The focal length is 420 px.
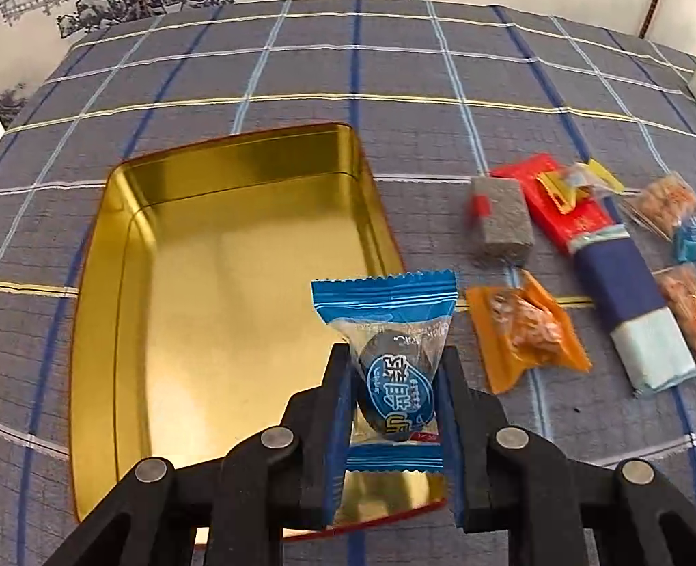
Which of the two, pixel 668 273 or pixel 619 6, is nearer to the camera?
pixel 668 273

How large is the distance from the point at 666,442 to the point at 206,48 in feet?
1.949

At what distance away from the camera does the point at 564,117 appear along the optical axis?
0.357 m

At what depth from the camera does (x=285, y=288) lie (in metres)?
0.261

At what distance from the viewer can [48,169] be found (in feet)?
1.093

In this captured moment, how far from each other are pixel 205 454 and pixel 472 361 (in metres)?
0.158

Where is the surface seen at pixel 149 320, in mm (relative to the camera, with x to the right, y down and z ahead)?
(-128, 26, 249)

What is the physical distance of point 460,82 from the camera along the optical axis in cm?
38.6

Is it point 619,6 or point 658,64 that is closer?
point 658,64

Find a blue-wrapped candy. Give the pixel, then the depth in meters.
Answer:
(389, 355), 0.112 meters

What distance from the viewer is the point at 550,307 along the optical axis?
0.208m

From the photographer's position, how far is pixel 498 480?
0.232 feet

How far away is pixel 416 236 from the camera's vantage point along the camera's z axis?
28.0 centimetres

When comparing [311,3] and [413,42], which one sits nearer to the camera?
[413,42]

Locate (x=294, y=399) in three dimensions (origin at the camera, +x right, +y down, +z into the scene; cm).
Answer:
(-1.3, 2.8, 9.8)

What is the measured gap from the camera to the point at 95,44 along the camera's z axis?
0.493 meters

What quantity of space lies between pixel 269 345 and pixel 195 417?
2.39 inches

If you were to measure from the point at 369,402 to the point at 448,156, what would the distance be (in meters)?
0.261
